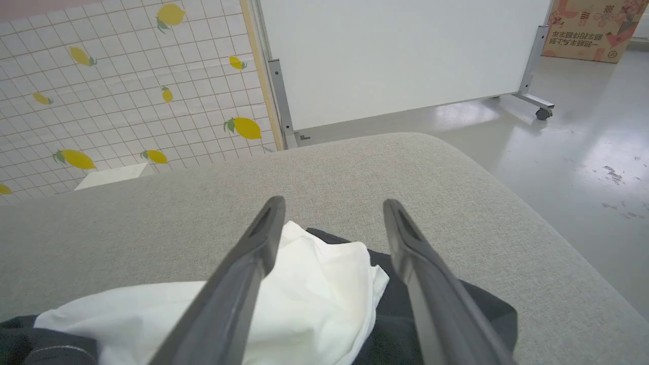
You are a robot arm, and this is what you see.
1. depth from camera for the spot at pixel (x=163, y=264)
24.8 cm
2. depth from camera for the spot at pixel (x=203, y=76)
76.2 cm
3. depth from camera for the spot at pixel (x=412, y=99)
111.8 cm
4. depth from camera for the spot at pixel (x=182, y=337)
5.4 cm
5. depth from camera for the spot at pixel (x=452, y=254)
23.4 cm
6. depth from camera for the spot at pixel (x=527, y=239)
24.3 cm
